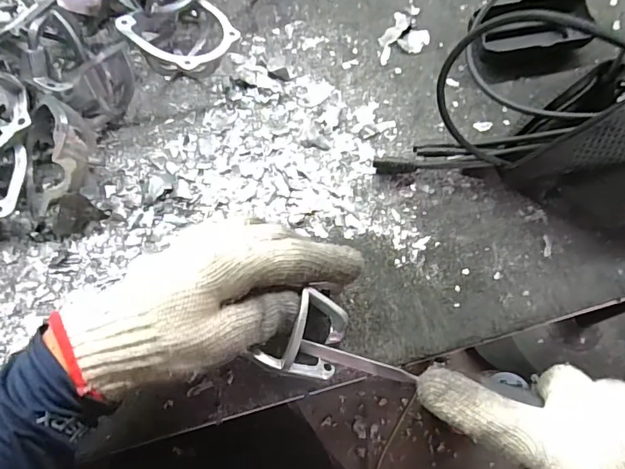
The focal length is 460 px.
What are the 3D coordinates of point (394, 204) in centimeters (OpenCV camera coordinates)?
(6.7, -2.2, 39.5)

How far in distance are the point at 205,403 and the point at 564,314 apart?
281 millimetres

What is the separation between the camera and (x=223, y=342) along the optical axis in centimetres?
26.0

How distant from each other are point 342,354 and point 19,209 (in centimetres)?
28.7

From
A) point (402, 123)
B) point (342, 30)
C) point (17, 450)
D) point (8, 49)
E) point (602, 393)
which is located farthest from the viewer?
point (342, 30)

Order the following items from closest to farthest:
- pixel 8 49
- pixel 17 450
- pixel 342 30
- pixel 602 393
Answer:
pixel 17 450, pixel 602 393, pixel 8 49, pixel 342 30

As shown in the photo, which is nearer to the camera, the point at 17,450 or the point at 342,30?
the point at 17,450

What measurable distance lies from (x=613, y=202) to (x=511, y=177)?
74 mm

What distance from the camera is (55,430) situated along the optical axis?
9.23 inches

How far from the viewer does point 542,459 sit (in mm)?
250

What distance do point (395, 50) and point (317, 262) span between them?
0.270 metres

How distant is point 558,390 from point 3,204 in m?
0.403

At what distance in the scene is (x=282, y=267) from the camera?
0.279 meters

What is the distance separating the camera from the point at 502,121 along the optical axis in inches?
17.16

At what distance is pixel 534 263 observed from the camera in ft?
1.247

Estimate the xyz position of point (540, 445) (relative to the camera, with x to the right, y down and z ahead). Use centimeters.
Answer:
(12.6, 11.8, 25.1)

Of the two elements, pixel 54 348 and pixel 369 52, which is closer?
pixel 54 348

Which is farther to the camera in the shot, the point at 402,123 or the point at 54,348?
the point at 402,123

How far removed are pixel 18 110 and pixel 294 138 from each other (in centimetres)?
21.6

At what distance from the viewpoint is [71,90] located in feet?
1.209

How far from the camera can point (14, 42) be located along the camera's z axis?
35.2 centimetres

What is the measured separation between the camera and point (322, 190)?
0.396 meters

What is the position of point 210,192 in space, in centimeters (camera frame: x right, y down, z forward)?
(-8.5, -3.3, 38.9)
